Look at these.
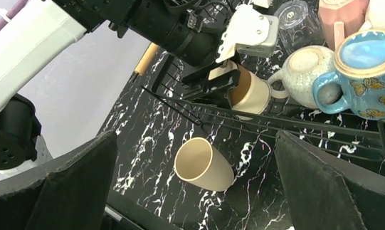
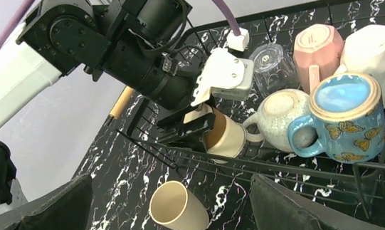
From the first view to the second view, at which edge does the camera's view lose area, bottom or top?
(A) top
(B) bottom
(B) bottom
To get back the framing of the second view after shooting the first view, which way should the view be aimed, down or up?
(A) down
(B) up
(B) up
